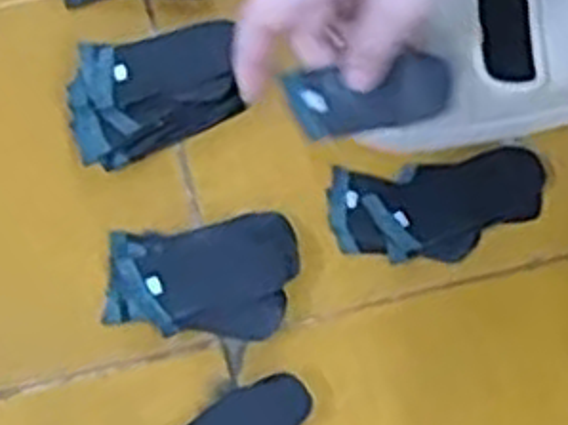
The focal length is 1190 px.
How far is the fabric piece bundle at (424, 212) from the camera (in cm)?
59.2
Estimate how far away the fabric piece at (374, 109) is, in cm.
52.7
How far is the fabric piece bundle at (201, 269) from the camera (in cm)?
57.3
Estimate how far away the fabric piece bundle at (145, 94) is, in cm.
58.9
